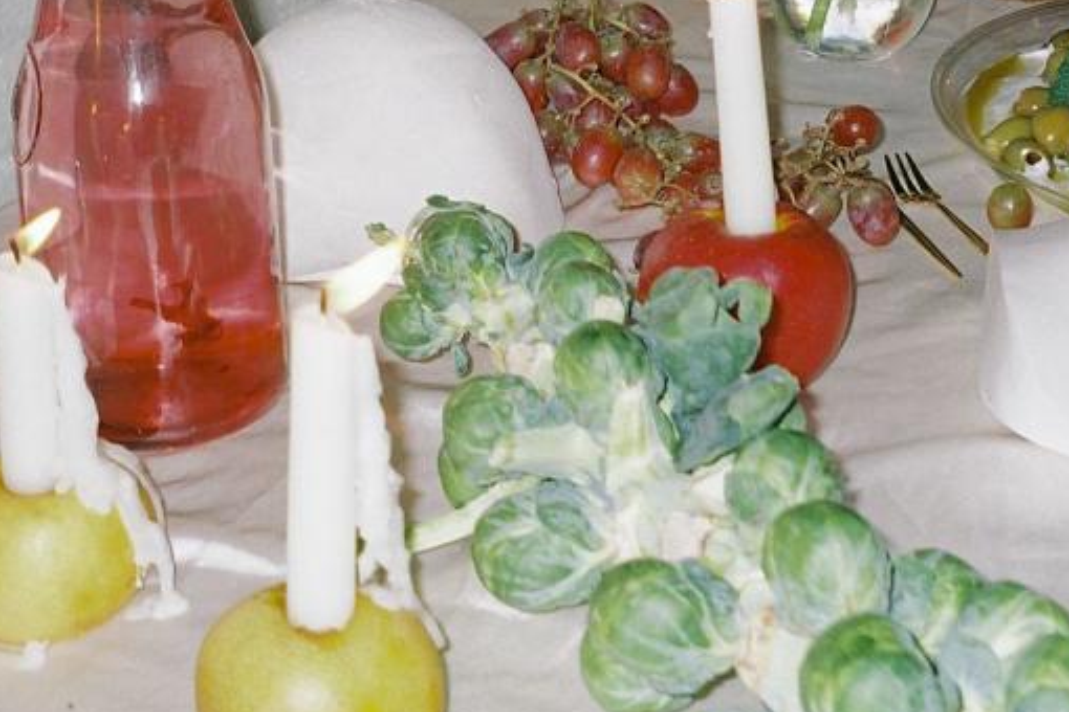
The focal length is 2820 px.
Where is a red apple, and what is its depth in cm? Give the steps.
Pixel: (778, 269)
Edges: (663, 227), (847, 321)
Size in the image = √((847 - 663)² + (321 - 227)²) = 207 px
Physical size ≈ 7.3 cm
Depth = focal length × physical size / size in the image = 2820 × 7.3 / 207 = 99.4 cm
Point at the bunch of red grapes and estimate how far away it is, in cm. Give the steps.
Pixel: (640, 99)
Edges: (489, 32), (896, 225)
Size in the image = √((896 - 489)² + (225 - 32)²) = 450 px
Physical size ≈ 19.5 cm
Depth = focal length × physical size / size in the image = 2820 × 19.5 / 450 = 122.2 cm
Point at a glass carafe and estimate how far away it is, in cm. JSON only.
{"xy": [143, 72], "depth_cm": 94.7}
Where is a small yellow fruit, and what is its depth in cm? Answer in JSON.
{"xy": [30, 562], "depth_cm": 87.8}
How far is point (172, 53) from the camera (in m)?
0.951
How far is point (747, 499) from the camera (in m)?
0.784
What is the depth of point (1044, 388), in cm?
98.8
